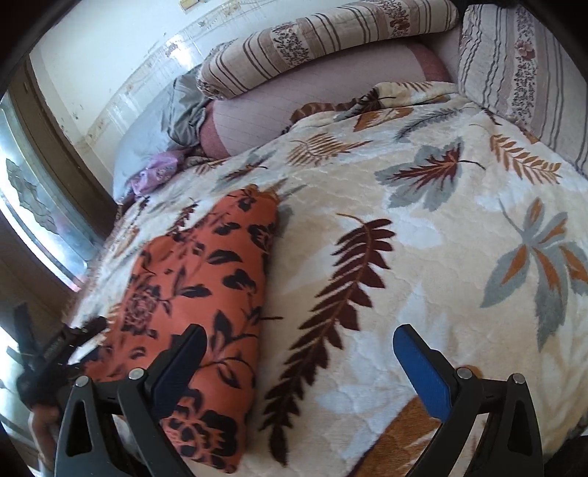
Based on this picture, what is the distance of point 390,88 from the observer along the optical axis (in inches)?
15.02

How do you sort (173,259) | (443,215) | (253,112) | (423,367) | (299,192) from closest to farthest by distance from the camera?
(423,367) → (443,215) → (173,259) → (299,192) → (253,112)

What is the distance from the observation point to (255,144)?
1.883 ft

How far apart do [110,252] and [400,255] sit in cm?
80.4

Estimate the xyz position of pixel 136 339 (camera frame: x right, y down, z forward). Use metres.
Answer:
(-0.160, 0.081, 0.171)

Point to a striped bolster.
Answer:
[323, 44]

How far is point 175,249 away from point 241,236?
4.49 inches

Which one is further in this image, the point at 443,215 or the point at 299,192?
the point at 299,192

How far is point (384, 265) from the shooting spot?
183 millimetres

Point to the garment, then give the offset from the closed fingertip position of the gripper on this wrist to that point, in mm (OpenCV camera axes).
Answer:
[205, 293], offset (-74, -9, 38)

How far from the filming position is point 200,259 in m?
0.19

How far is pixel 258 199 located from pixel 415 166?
208mm

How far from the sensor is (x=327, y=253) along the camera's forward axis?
0.22m

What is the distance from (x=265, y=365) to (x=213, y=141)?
65.7cm

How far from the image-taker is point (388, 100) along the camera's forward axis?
39.8 cm

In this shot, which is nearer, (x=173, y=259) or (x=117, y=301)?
(x=173, y=259)

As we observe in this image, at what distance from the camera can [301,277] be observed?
211 millimetres

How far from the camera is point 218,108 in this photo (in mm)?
537

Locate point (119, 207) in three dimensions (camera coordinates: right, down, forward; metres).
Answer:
(-0.720, -0.208, 0.687)
